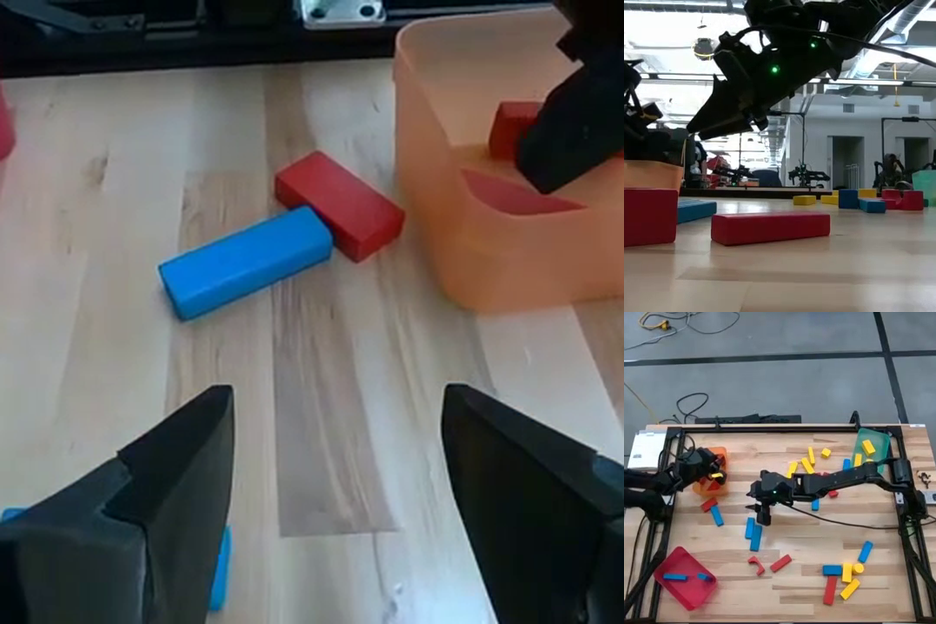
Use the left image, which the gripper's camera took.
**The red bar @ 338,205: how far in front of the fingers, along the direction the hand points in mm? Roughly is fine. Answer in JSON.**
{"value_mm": 170}

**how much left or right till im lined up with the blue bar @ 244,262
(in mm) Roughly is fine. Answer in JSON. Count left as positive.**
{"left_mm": 27}

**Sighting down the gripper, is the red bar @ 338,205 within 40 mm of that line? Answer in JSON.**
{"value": true}

